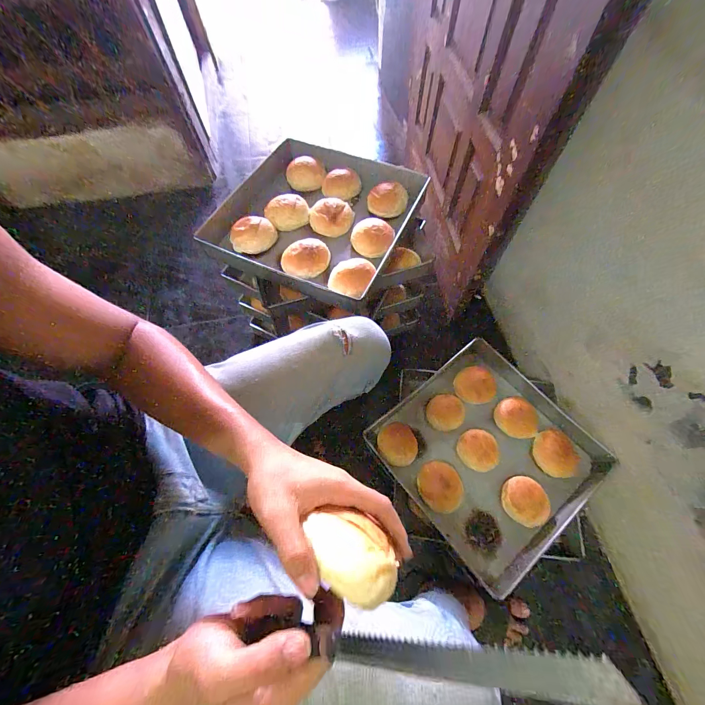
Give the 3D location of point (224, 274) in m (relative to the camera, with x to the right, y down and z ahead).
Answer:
(-0.325, -0.198, 0.798)

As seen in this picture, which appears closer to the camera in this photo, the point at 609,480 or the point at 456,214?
the point at 609,480

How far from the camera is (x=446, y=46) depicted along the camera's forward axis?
98.5 cm

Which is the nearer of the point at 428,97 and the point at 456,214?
the point at 456,214

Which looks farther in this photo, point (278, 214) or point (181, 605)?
point (278, 214)

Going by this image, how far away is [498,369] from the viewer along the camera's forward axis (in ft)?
2.939

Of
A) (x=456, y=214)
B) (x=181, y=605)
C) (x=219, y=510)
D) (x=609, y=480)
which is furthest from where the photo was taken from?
(x=456, y=214)

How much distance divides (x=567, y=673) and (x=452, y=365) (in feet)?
2.581

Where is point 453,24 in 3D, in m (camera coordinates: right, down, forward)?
(0.294, -0.956, 0.920)

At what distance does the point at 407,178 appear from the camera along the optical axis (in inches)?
32.10

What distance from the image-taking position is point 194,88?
168.5 centimetres

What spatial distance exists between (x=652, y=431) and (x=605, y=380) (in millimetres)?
136

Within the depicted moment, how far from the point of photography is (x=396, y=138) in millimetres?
1521

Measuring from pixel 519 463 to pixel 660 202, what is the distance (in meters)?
0.642

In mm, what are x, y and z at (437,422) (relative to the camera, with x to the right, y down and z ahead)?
(213, 174, 786)

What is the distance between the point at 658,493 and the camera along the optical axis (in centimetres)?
60.3

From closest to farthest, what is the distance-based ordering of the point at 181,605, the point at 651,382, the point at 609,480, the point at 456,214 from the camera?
the point at 181,605
the point at 651,382
the point at 609,480
the point at 456,214

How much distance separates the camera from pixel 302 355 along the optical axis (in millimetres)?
497

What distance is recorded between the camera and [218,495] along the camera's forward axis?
43.9 cm

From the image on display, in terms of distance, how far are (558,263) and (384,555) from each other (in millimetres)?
872

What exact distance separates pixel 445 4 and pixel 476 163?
0.609 meters

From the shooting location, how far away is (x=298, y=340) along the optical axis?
515 mm

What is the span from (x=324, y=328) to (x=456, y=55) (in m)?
1.082
